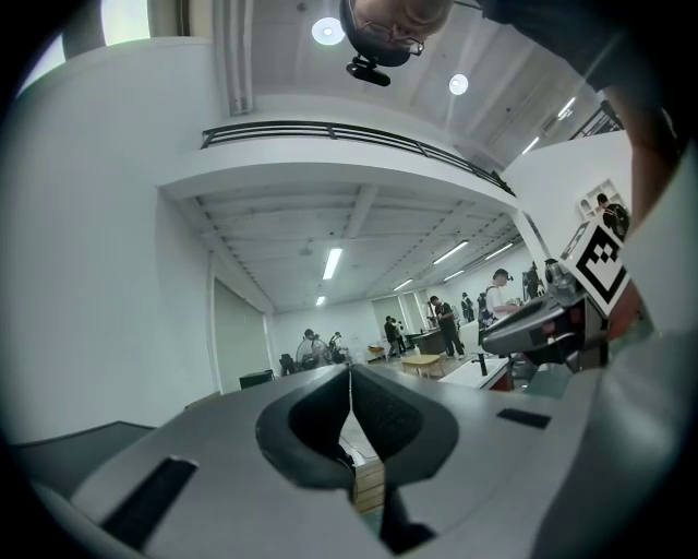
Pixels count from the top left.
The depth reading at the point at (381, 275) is 4.9 meters.
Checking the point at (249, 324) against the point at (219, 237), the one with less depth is the point at (219, 237).
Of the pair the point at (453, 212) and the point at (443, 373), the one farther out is the point at (443, 373).
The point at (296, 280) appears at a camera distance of 4.1 meters.
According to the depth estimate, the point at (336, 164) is 1.3 meters from the camera.
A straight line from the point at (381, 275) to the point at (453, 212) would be 2.7 meters long.
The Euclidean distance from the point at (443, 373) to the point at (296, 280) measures 4.3 meters.
